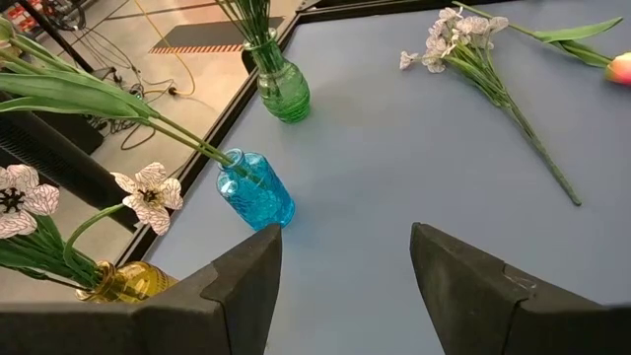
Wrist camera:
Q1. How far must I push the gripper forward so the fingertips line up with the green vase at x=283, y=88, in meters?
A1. About 0.383 m along the axis.

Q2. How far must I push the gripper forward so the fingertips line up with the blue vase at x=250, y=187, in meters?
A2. About 0.221 m along the axis.

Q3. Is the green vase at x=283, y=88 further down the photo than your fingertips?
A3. Nope.

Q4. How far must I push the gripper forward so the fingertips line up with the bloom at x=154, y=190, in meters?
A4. About 0.133 m along the axis.

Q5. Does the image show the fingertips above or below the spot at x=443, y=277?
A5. The fingertips appear above the spot at x=443, y=277 in the image.

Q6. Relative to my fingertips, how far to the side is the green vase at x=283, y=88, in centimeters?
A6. Looks like 6.2 cm to the left.

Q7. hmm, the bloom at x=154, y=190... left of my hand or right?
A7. For the bloom at x=154, y=190, it's left.

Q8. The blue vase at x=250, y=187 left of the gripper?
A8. Yep.

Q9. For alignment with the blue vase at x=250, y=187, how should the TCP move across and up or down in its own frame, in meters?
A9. You'd move 0.083 m to the left and 0.068 m down.

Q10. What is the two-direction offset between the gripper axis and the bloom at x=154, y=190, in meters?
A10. To line the gripper up with the bloom at x=154, y=190 in its own frame, it should move 0.138 m to the left and 0.037 m down.

